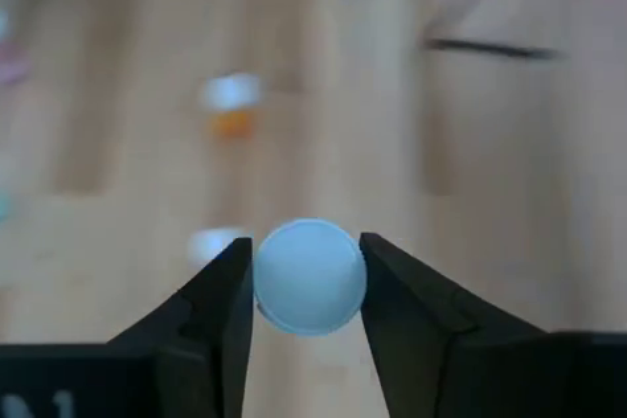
the white cap at (308, 258) how wide
Answer in centimeters. Tell me briefly.
The white cap at (308, 258) has a width of 2.4 centimeters.

how far away is the white cap at (308, 258) from the camera in this shot
Answer in centimeters. Tell me briefly.
Relative to the camera, the white cap at (308, 258) sits at a depth of 9.1 centimeters.

